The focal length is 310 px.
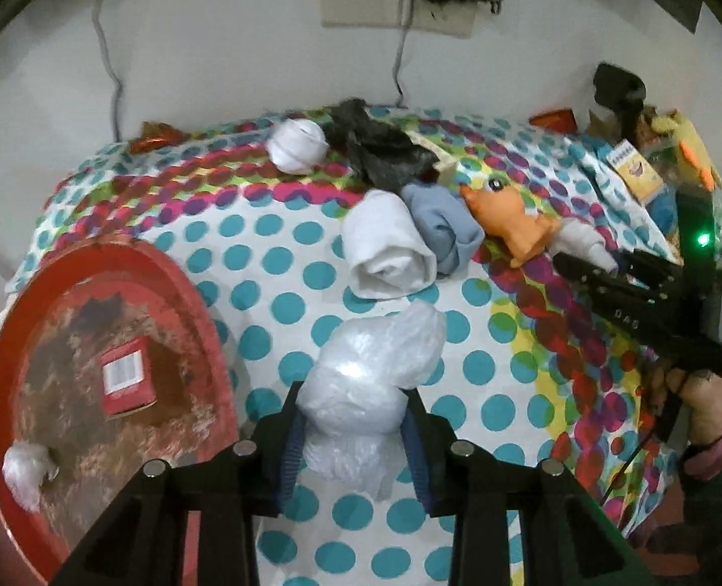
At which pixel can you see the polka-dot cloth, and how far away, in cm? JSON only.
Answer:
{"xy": [268, 282], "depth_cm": 21.7}

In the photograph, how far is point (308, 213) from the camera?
0.819 feet

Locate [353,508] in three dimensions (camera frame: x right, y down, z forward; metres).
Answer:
(-0.004, 0.127, 0.150)

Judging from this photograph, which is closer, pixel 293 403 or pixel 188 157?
pixel 293 403

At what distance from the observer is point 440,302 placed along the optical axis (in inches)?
8.49

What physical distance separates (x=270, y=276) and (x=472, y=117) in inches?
13.20

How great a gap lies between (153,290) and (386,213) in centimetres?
19.1

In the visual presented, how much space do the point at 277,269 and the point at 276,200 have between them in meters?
0.074

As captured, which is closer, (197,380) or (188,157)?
(197,380)

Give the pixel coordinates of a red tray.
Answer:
[32, 287]

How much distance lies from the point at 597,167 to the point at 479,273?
0.816ft

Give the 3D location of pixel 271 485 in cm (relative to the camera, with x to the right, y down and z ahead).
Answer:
(-2.1, 4.6, 6.1)

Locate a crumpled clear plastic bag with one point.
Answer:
(371, 387)

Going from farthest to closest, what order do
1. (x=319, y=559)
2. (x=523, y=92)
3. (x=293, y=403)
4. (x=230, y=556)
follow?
(x=523, y=92), (x=319, y=559), (x=293, y=403), (x=230, y=556)

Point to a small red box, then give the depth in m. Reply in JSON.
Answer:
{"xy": [125, 385], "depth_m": 0.133}

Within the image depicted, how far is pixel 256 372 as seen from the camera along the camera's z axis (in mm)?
186

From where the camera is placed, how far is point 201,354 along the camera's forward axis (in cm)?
18.8

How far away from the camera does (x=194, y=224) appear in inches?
9.55

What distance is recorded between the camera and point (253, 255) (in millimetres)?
228

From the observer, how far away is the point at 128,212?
0.819 ft

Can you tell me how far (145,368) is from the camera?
138 mm
